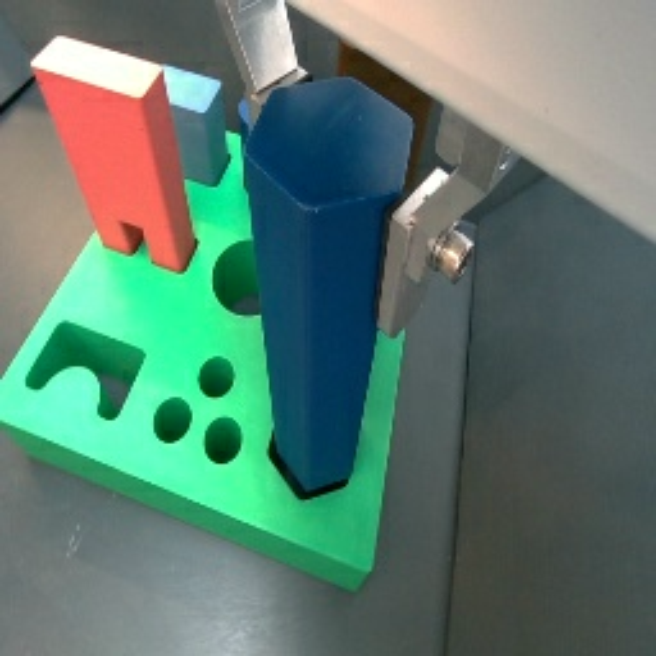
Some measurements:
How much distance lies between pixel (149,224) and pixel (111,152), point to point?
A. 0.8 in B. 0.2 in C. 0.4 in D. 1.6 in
D.
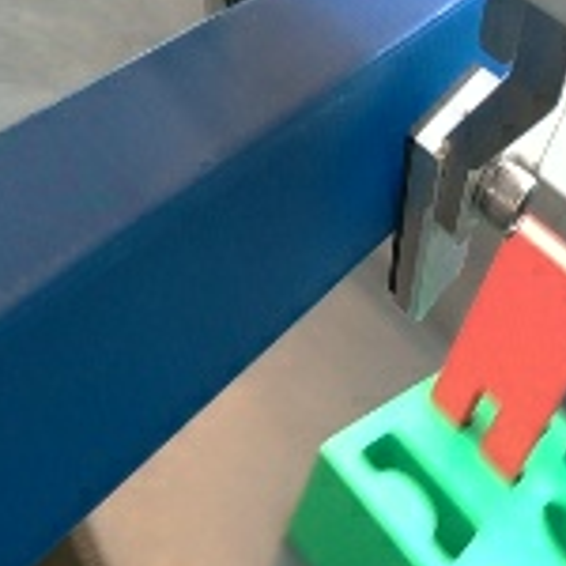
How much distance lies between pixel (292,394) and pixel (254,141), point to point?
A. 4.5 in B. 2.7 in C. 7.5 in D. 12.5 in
D.
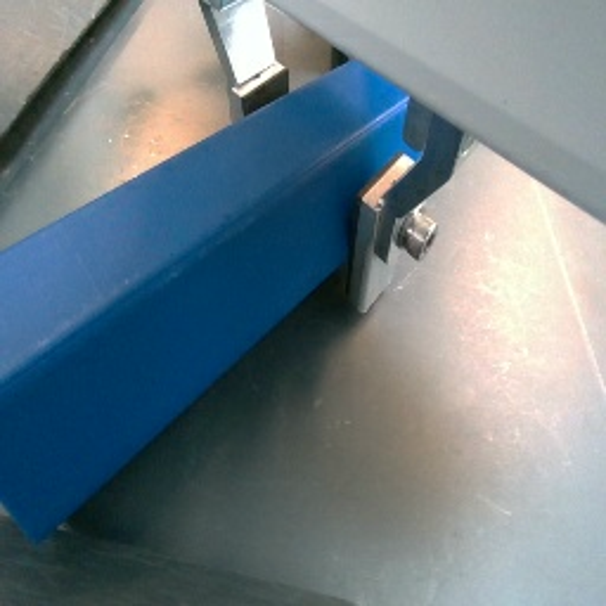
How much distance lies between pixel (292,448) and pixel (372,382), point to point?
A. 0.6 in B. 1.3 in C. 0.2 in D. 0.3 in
B.
